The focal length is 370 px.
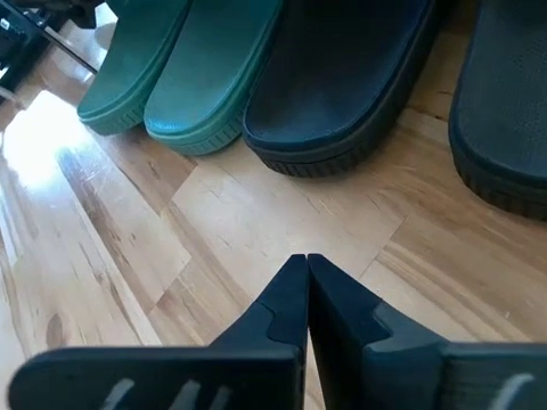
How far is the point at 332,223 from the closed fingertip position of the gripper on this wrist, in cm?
7.2

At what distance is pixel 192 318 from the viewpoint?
0.648 ft

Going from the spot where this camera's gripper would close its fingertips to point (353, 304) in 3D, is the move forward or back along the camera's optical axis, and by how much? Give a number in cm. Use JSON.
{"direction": "back", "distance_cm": 3.7}

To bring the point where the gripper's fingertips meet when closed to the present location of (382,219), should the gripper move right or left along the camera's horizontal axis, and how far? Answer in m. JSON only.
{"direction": "right", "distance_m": 0.038}

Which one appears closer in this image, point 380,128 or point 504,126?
point 504,126

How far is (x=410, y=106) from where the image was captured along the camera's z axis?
0.183m

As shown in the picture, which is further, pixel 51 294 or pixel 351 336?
pixel 51 294

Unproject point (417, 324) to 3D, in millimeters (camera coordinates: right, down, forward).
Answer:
(26, 21, 66)

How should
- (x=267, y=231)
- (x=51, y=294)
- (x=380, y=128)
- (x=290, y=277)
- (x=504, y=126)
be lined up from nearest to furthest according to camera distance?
1. (x=290, y=277)
2. (x=504, y=126)
3. (x=380, y=128)
4. (x=267, y=231)
5. (x=51, y=294)

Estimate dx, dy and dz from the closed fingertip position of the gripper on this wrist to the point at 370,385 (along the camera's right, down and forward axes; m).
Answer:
(0.004, 0.008, -0.054)

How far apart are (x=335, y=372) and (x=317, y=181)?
0.421ft

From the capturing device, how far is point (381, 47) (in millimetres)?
173

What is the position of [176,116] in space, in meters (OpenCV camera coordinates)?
(-0.062, -0.056, 0.234)

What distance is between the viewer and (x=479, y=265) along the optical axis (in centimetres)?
13.9

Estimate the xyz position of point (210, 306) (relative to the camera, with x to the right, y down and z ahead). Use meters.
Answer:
(-0.033, 0.054, 0.195)

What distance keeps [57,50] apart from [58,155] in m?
0.230

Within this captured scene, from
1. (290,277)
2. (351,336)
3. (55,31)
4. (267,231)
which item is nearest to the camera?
(351,336)

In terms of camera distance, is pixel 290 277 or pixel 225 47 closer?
pixel 290 277

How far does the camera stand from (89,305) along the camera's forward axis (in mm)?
245

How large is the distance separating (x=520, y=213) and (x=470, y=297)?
0.116 ft

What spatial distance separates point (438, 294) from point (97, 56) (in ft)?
1.439

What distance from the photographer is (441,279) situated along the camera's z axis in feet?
0.471

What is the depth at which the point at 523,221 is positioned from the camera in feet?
0.451

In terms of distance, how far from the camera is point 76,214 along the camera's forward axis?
0.989ft

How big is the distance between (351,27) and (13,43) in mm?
528

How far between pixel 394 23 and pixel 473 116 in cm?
7.1

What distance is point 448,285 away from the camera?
0.142m
